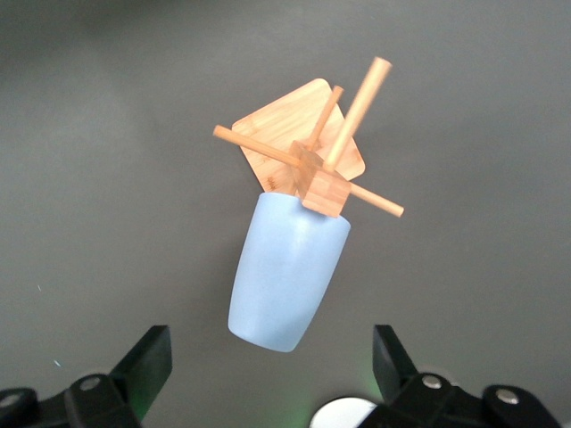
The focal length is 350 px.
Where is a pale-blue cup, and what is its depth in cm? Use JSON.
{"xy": [294, 244], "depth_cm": 24.1}
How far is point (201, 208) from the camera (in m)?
0.567
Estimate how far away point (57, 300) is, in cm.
59.9
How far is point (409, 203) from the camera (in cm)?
57.7
